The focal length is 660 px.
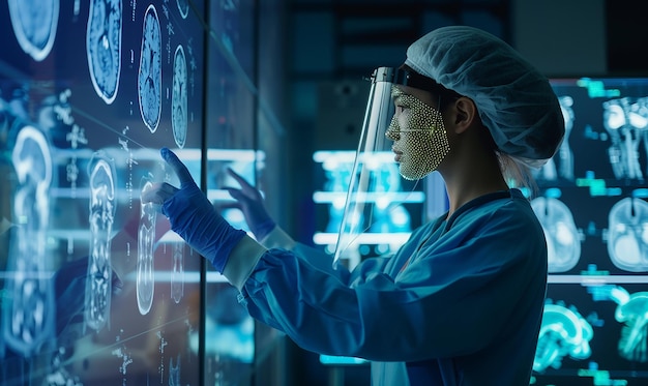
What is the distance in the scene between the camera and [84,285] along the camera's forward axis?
0.90m

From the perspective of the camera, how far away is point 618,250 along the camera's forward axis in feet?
9.23

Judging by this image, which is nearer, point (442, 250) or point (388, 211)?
point (442, 250)

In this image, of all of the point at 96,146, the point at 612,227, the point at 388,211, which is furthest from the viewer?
the point at 612,227

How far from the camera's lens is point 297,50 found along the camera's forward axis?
17.7ft

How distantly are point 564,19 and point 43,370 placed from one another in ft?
15.0

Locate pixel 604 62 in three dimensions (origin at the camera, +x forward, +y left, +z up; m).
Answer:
(4.59, -1.94, 0.90)

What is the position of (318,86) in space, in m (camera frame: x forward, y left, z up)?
(3.52, 0.03, 0.57)

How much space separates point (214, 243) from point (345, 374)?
13.3 feet

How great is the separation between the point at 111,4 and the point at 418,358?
766 mm

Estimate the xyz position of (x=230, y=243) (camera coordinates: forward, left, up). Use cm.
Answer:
(116, 16, -9)

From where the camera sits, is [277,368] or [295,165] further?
[295,165]

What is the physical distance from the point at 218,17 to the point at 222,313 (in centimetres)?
90

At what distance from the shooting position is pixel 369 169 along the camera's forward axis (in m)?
1.52

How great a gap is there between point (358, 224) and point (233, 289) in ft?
2.86

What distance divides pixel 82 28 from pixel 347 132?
2.63 metres

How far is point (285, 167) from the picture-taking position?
481 centimetres

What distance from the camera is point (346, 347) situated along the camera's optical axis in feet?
3.64

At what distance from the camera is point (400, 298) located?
3.67ft

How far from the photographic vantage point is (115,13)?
1.04m

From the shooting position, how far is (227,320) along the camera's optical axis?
214 cm

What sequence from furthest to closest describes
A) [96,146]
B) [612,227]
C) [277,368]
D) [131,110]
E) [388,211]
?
1. [277,368]
2. [612,227]
3. [388,211]
4. [131,110]
5. [96,146]

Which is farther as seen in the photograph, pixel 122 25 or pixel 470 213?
pixel 470 213
